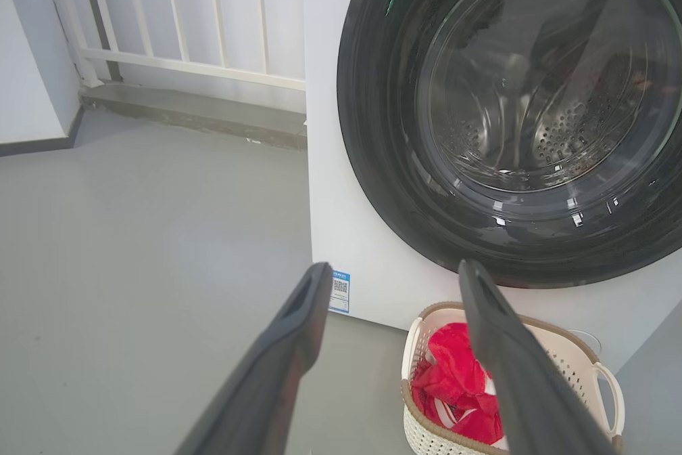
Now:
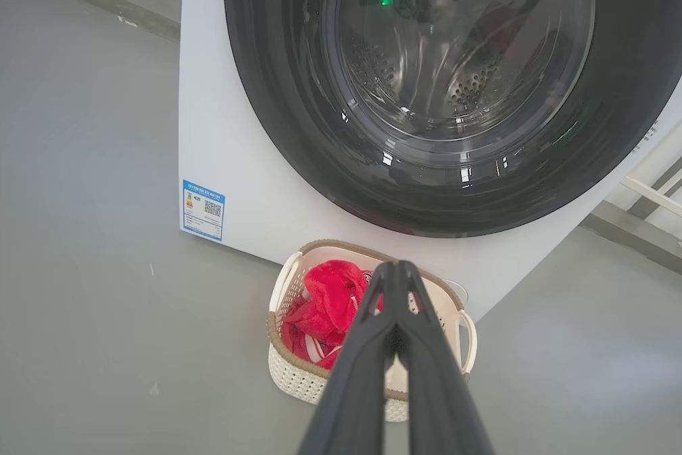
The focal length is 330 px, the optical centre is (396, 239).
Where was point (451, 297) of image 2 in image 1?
[581, 348]
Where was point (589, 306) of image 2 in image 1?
out of view
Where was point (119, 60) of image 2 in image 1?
[251, 173]
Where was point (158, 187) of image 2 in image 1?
[292, 272]
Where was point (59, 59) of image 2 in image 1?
[211, 182]
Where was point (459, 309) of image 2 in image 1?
[594, 362]
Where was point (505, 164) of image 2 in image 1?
[617, 203]
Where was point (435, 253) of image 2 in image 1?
[555, 304]
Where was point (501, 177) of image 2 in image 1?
[613, 214]
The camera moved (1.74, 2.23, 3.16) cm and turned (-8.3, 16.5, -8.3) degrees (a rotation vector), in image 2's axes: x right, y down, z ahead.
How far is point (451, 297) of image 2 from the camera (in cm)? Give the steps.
Same point in image 1: (581, 348)
Lens distortion: small
With the camera's turn undone = (581, 348) rotated by (8.3, -16.5, 8.3) degrees = (455, 305)
Parallax in y = 305 − 297 = 8 px, too small to triangulate
Depth by eye ≈ 61.2 cm
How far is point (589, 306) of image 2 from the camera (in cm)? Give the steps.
Same point in image 1: out of view, so can't triangulate
Depth by eye ≈ 107.5 cm
